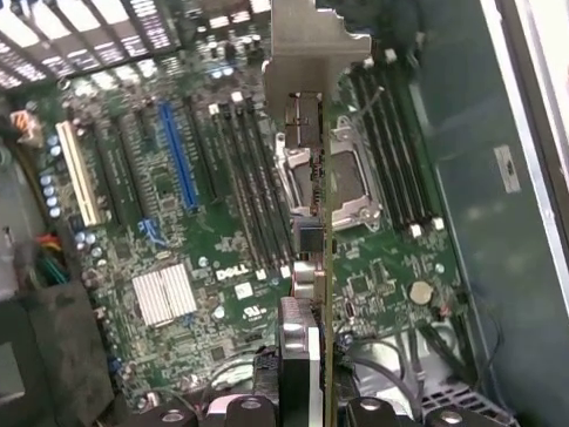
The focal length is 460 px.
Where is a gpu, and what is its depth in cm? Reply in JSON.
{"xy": [324, 293], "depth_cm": 14.1}
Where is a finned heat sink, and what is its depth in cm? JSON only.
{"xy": [163, 293], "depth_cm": 37.9}
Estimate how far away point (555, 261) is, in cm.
25.6
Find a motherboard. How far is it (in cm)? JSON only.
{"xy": [200, 280], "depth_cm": 38.9}
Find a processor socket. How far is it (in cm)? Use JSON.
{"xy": [345, 182], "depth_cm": 39.5}
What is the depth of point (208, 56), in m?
0.390
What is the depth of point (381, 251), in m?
0.400
